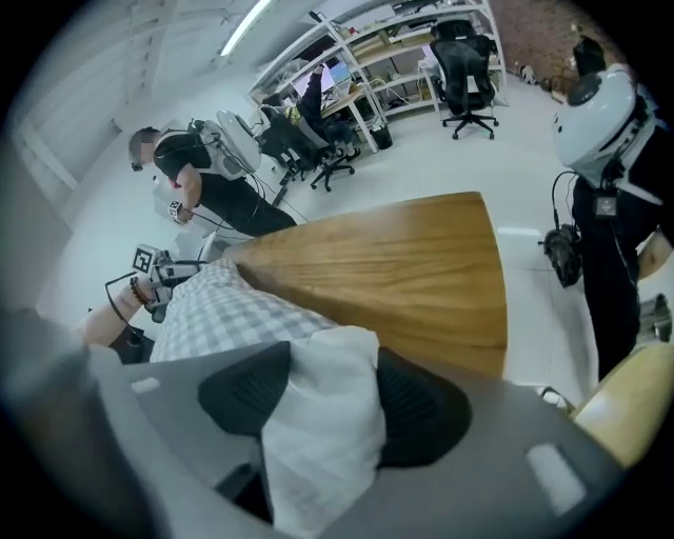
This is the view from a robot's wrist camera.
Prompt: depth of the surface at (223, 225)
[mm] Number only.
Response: 1557

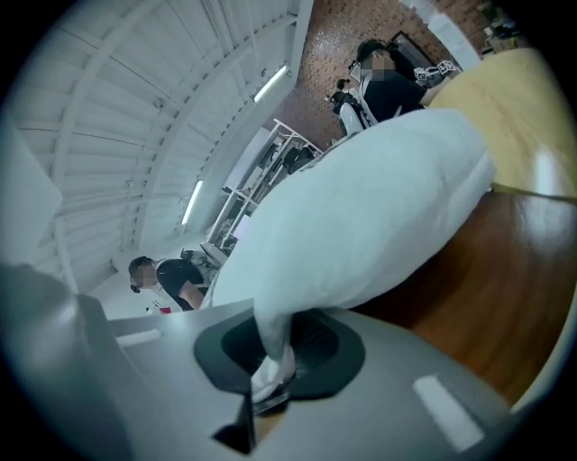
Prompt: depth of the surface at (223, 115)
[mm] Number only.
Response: 2249

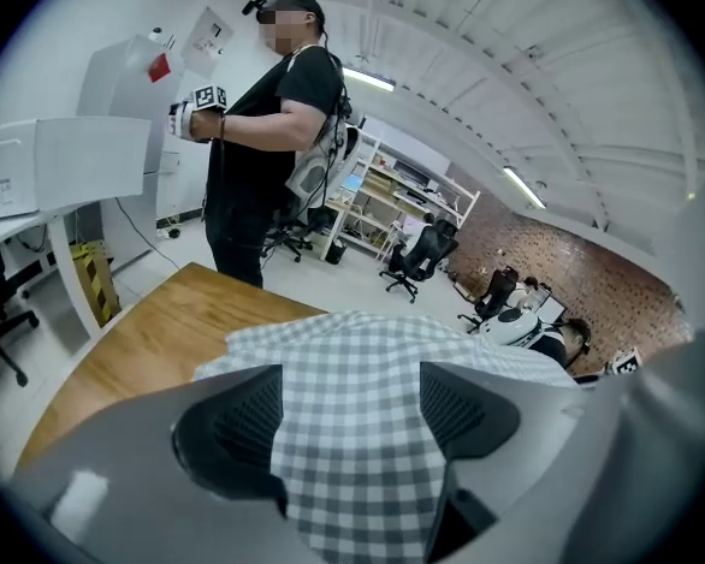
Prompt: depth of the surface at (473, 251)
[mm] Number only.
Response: 4301

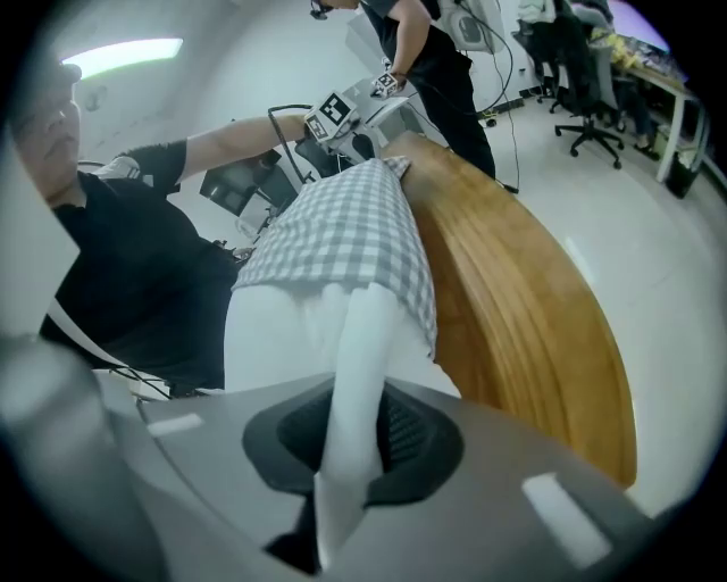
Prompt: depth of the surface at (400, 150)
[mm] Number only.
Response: 507

